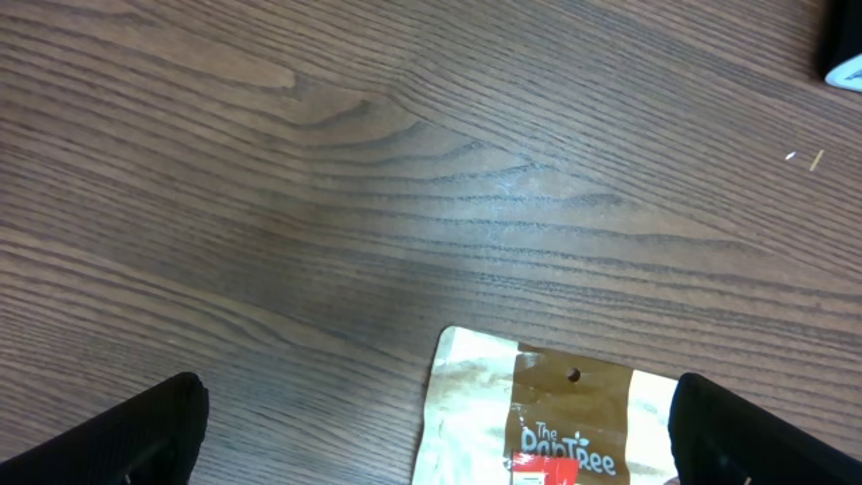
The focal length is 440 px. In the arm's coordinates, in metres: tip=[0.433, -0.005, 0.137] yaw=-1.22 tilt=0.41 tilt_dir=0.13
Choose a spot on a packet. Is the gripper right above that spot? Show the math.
Packet: pixel (521, 399)
Spot straight below the gripper: (406, 289)
Error right in the image ≈ 0.066 m
Error up in the image ≈ -0.062 m
Image right, in the arm's axes = (cos(yaw), sin(yaw)) = (cos(-1.22), sin(-1.22)) = (0.344, -0.939)
Image up, in the arm's axes = (-sin(yaw), cos(yaw)) = (0.939, 0.344)
Move = error right × image right + error up × image up = 0.066 × (0.344, -0.939) + (-0.062) × (0.939, 0.344) = (-0.036, -0.083) m
New position = tip + move = (0.433, -0.005) + (-0.036, -0.083) = (0.397, -0.088) m
Length of the move = √((-0.036)² + (-0.083)²) = 0.090 m
Lined up (within 0.02 m)? 0.090 ≥ 0.02, so no
